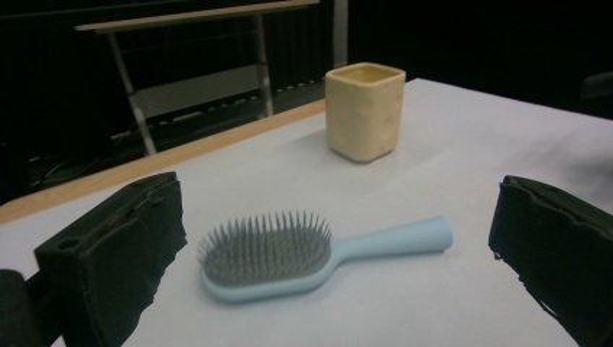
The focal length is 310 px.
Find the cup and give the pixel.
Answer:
(362, 110)

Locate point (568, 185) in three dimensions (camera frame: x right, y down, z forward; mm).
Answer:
(311, 14, 369)

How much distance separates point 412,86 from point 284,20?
6.371 ft

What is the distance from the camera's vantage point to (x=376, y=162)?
1.427 feet

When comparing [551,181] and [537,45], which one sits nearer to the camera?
[551,181]

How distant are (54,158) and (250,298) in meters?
1.736

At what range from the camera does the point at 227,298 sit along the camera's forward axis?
0.834 ft

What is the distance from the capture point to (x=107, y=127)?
1546 millimetres

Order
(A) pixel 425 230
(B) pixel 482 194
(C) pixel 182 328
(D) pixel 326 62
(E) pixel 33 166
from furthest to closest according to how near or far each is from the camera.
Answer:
1. (D) pixel 326 62
2. (E) pixel 33 166
3. (B) pixel 482 194
4. (A) pixel 425 230
5. (C) pixel 182 328

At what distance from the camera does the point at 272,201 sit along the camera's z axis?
37.2cm

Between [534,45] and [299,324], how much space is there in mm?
868

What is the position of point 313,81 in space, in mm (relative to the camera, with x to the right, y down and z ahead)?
(55, -815, 2774)

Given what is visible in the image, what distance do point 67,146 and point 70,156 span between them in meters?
0.056

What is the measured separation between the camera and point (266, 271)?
0.254 metres

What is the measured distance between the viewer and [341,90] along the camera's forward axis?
1.291ft

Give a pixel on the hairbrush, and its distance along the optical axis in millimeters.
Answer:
(289, 253), 264 millimeters

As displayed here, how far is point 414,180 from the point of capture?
39.5 cm

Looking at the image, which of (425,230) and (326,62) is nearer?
(425,230)

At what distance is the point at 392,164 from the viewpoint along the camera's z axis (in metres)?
0.428
